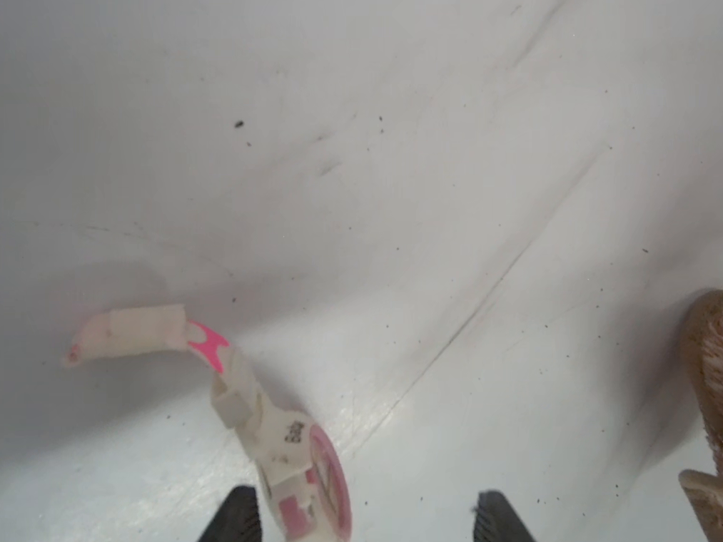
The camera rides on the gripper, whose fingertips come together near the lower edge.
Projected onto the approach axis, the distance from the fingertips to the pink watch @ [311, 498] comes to 0.01 m.
